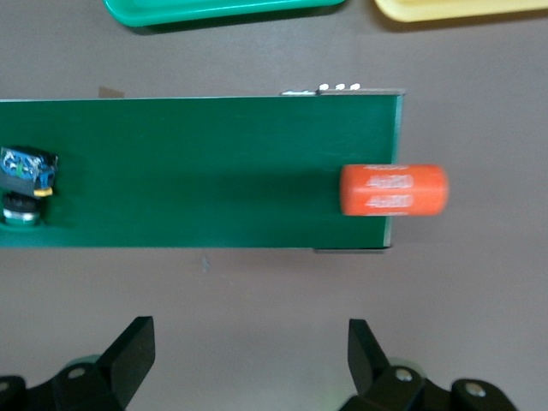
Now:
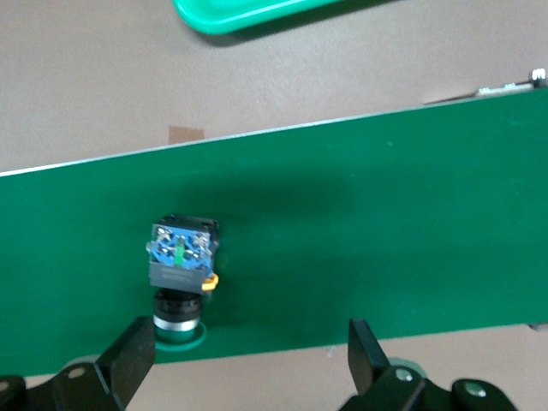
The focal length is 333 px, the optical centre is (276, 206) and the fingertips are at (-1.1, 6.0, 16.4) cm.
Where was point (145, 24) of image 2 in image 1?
[86, 9]
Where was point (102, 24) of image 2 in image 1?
[53, 3]
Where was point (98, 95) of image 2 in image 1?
[46, 55]
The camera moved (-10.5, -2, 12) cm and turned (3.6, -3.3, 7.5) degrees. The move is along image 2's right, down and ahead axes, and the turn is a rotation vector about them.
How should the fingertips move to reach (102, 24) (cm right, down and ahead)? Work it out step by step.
Match in image 1: (53, 3)
Lens distortion: small
With the camera's turn undone = (53, 3) rotated by (-3.6, 3.3, -7.5) degrees = (65, 64)
Shift in y = 64 - 24 = 40 px
Pixels from centre = 64 - 206 = -142 px
Depth = (focal length × move down - pixels from centre × move ahead) / shift = (333 × (-2) - (-142) × 12) / 40 = (-666 - (-1704)) / 40 = 1038 / 40 = 25.9 cm
Right of the camera ≈ -13.8 cm
Down from the camera ≈ -14.5 cm
Offset = (right, down, depth) - fingertips = (-13.8, -14.5, 25.9) - (-1.1, 6.0, 16.4) = (-12.7, -20.5, 9.5) cm
Would the fingertips close on that exact spot? no
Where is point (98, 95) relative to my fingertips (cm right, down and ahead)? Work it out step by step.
Match in image 1: (46, 55)
Lens distortion: small
With the camera's turn undone = (46, 55) rotated by (-3.6, 3.3, -7.5) degrees = (63, 112)
Shift in x = 63 - 98 = -35 px
Pixels from centre = 63 - 276 = -213 px
Depth = (focal length × move right - pixels from centre × move ahead) / shift = (333 × (-10.5) - (-213) × 12) / (-35) = (-3496.5 - (-2556)) / (-35) = -940.5 / (-35) = 26.9 cm
Right of the camera ≈ -14.6 cm
Down from the camera ≈ -9.1 cm
Offset = (right, down, depth) - fingertips = (-14.6, -9.1, 26.9) - (-1.1, 6.0, 16.4) = (-13.5, -15.1, 10.5) cm
Would the fingertips close on that exact spot? no
